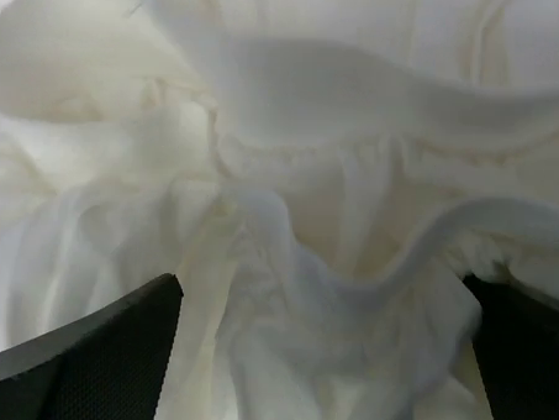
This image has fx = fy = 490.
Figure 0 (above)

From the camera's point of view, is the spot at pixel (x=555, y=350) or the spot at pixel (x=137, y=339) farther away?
The spot at pixel (x=137, y=339)
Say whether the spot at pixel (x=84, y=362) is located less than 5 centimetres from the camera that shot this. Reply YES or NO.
NO
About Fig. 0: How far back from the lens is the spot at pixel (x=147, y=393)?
12.2 centimetres
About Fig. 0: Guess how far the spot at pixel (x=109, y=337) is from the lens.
10.4 centimetres
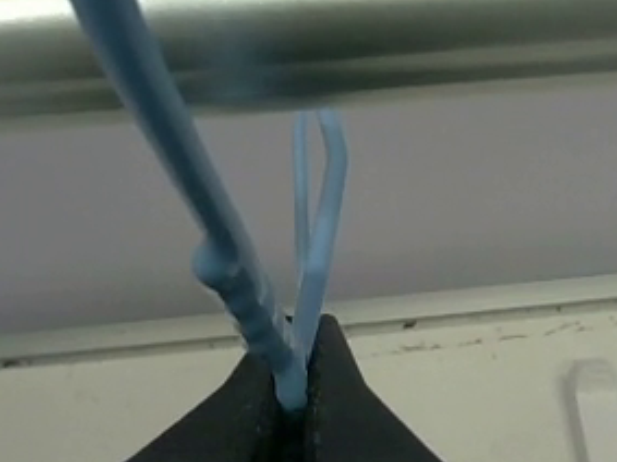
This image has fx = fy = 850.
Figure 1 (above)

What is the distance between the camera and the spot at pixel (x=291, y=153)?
50.8 centimetres
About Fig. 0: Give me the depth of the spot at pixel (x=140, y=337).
12.2 centimetres
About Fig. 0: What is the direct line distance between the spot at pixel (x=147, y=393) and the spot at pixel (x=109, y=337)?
2.6 centimetres
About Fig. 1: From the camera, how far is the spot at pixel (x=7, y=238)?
56.6 centimetres
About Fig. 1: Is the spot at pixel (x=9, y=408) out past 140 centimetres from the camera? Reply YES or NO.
NO
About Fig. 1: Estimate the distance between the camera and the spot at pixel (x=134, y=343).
64.3 centimetres
